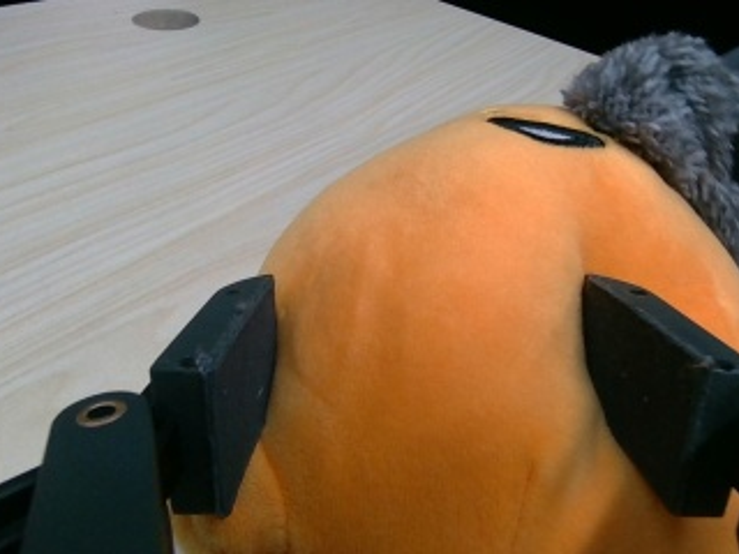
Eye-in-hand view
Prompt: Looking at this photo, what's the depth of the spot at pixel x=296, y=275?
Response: about 3.8 inches

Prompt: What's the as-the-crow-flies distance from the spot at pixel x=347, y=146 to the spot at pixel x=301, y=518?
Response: about 9.1 inches

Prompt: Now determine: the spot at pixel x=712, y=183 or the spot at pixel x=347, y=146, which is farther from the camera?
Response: the spot at pixel x=347, y=146

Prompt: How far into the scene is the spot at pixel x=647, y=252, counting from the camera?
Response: about 3.6 inches

